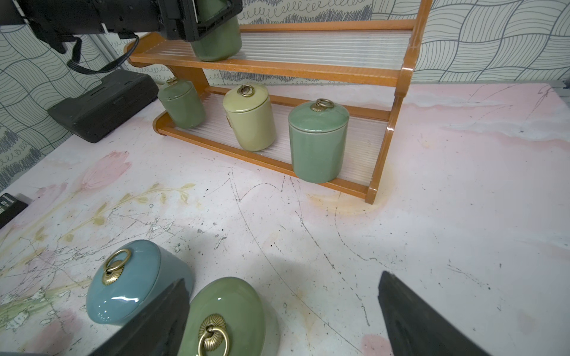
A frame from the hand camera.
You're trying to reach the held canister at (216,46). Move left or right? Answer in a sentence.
Measured against the claw, the held canister at (216,46) lies left.
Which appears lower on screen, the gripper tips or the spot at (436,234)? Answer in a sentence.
The gripper tips are lower in the picture.
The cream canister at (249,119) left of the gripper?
Yes.
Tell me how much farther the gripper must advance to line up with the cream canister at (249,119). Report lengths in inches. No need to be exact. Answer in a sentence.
Only counting the approach direction, the cream canister at (249,119) is forward of the fingertip plane by 10 in.
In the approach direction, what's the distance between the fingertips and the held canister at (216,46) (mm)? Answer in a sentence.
Along the tool axis, the held canister at (216,46) sits beyond the tool tip by 260 mm.
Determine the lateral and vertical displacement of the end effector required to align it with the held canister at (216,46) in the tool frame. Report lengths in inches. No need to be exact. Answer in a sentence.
The alignment correction needed for the held canister at (216,46) in the gripper frame is 4 in left and 4 in up.
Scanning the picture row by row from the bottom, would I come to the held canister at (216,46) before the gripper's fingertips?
No.
